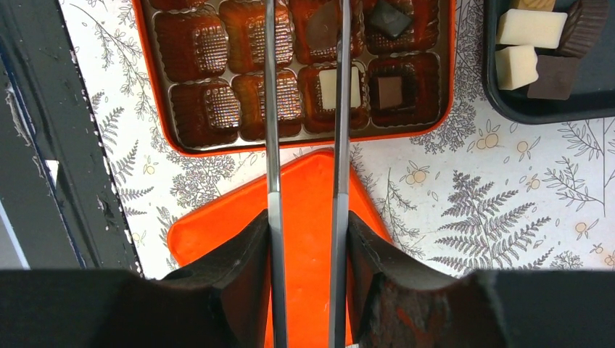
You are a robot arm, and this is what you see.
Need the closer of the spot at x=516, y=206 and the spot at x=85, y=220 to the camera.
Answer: The spot at x=516, y=206
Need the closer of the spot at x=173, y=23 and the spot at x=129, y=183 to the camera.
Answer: The spot at x=173, y=23
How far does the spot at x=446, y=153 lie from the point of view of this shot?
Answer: 24.8cm
